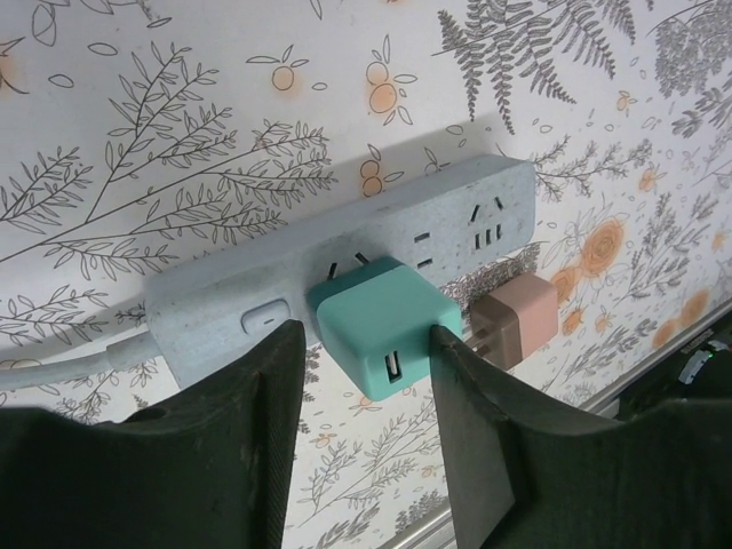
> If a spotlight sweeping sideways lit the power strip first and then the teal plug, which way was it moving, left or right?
right
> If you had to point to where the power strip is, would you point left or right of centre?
left
